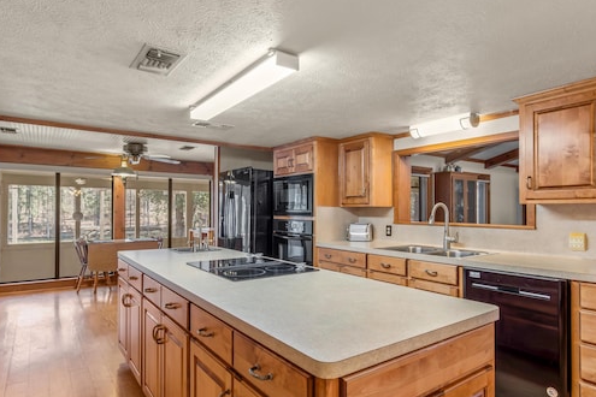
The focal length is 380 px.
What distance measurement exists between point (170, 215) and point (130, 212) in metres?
0.77

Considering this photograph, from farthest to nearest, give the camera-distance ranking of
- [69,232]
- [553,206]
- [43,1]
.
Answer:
1. [69,232]
2. [553,206]
3. [43,1]

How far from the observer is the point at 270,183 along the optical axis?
15.7 ft

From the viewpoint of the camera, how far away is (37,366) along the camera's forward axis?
293 centimetres

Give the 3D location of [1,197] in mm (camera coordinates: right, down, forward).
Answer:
(-4783, -8, 6005)

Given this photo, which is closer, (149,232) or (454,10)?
(454,10)

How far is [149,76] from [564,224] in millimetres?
3013

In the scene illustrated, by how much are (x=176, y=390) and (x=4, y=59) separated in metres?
1.94

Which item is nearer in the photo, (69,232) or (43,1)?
(43,1)

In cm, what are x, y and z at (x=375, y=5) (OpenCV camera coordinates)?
(30, -75, 148)

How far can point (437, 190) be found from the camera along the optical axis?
378 cm

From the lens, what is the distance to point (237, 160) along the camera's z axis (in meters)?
5.12

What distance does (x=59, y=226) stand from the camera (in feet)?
21.3

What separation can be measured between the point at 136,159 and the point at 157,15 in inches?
147

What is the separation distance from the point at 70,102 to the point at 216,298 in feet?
7.29

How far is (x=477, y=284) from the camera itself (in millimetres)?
2554

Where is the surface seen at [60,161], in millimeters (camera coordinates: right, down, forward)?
(-3589, -554, 5644)

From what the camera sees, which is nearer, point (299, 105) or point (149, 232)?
point (299, 105)

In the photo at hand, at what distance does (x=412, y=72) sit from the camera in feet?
7.30

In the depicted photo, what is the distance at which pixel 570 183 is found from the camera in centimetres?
241

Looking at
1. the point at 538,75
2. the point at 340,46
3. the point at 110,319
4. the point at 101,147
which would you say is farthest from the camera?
the point at 101,147

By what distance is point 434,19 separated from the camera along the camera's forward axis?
1.59m

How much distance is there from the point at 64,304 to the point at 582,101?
575 cm
